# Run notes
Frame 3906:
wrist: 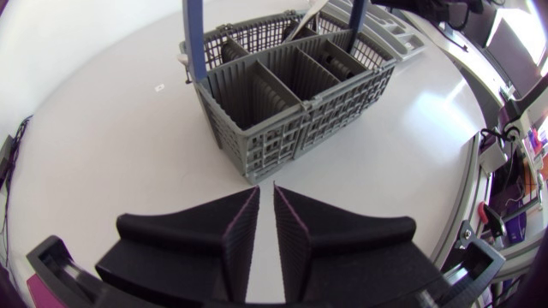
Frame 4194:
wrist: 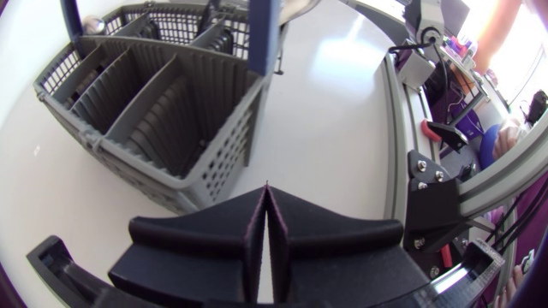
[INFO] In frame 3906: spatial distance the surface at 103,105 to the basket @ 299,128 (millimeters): 390
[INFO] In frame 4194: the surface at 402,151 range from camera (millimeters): 199
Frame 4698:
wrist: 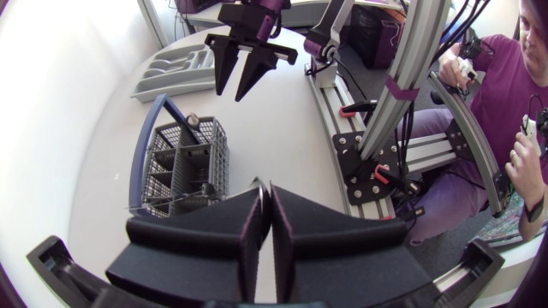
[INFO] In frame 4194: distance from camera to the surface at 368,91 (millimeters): 297
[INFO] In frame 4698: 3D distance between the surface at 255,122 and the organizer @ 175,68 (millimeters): 442
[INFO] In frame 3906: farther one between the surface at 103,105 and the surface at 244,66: surface at 103,105
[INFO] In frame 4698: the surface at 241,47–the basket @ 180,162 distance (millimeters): 236
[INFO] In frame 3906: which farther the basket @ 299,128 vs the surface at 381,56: surface at 381,56
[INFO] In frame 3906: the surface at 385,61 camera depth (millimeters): 203
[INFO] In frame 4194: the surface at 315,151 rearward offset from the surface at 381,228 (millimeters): 180
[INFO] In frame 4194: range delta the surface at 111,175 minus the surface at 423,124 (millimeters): -50
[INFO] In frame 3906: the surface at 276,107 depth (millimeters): 178
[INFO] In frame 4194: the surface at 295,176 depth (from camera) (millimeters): 198
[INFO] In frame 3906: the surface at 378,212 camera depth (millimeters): 208
